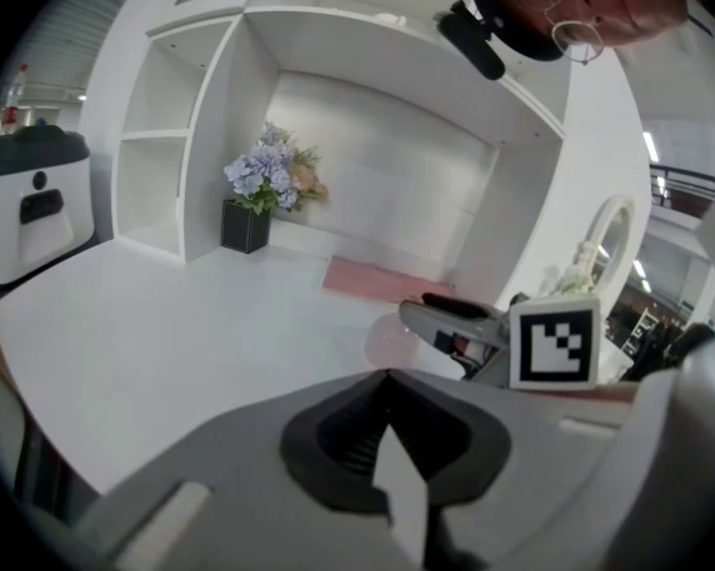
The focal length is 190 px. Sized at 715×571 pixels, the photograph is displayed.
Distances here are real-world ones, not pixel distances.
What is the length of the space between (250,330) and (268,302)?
2.75 inches

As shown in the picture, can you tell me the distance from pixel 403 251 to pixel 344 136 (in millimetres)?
374

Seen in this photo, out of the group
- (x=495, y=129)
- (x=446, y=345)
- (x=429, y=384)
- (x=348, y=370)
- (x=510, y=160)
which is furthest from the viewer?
(x=510, y=160)

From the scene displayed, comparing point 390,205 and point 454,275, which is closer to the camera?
point 390,205

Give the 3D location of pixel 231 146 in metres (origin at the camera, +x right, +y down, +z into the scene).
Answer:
(-0.298, -0.312, 0.333)

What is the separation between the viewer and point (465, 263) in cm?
54.5

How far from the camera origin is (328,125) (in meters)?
0.412

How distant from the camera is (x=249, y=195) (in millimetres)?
318

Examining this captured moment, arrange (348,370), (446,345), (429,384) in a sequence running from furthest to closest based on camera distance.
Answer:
(348,370) > (446,345) > (429,384)

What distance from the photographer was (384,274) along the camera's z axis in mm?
535

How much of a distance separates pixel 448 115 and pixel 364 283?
1.710 ft

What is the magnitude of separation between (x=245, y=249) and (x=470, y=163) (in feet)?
2.228

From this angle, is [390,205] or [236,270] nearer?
[236,270]

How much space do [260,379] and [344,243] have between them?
1.381 feet

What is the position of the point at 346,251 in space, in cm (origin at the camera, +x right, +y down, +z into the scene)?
(-3.2, -9.9, 54.9)

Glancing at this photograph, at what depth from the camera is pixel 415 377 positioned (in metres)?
0.090

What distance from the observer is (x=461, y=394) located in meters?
0.069

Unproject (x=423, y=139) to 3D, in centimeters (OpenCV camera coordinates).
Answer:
(17.7, -41.3, 42.4)

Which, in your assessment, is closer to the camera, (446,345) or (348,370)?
(446,345)

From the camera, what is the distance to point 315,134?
422 millimetres

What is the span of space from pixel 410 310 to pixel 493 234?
17.27 inches

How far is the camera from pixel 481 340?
0.140 metres

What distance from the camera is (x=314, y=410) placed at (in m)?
0.065
